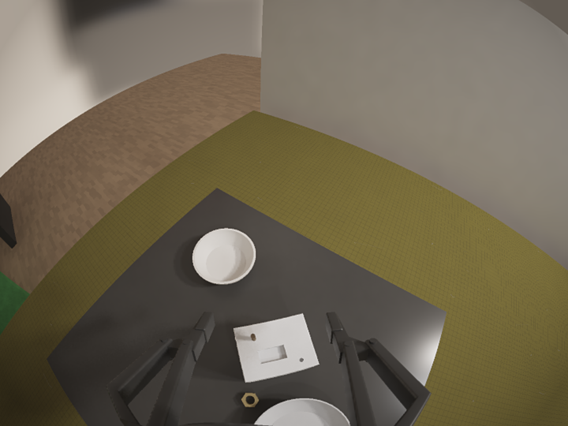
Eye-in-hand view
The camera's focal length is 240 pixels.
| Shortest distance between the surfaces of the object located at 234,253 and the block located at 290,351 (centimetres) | 6 centimeters |
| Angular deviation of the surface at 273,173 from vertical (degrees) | 90° |
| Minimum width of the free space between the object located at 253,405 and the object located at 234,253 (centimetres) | 13 centimeters |
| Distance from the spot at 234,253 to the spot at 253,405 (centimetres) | 20 centimeters |
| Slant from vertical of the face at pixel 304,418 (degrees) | 90° |
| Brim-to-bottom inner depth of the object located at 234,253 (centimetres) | 2 centimeters |
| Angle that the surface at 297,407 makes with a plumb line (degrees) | 55° |
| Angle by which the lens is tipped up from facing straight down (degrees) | 41° |
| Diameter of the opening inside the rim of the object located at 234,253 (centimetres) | 8 centimeters |
